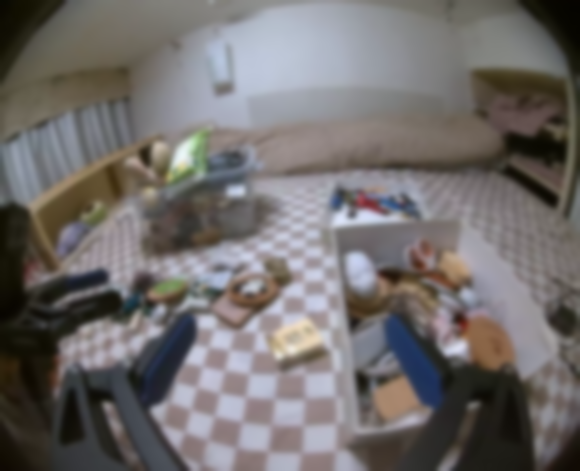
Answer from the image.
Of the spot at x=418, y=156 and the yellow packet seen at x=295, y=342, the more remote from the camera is the spot at x=418, y=156.
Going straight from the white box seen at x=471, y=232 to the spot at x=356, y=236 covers twenty-two centimetres.
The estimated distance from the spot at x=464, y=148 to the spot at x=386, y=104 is fifty centimetres.
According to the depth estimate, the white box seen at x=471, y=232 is thirty centimetres from the camera.
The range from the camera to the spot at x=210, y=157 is fifty-seven centimetres.
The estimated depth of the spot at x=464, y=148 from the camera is seventy-two centimetres.
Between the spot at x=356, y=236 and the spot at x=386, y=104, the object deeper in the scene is the spot at x=386, y=104.
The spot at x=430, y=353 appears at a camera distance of seven centimetres.
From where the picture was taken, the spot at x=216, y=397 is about twenty-five centimetres away.
